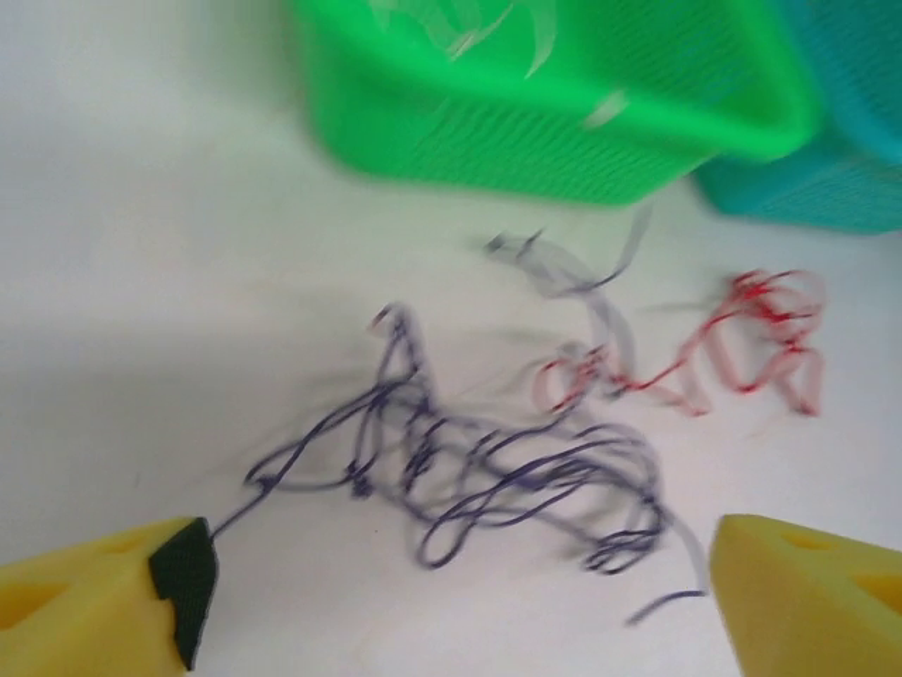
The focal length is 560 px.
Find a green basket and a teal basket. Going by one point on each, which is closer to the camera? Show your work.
Green basket: at (568, 99), depth ≈ 18.8 cm
Teal basket: at (840, 184), depth ≈ 32.0 cm
Comparison: 18.8 < 32.0
Closer to the camera: green basket
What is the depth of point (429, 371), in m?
0.233
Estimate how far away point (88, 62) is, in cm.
22.9
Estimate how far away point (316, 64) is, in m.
0.210
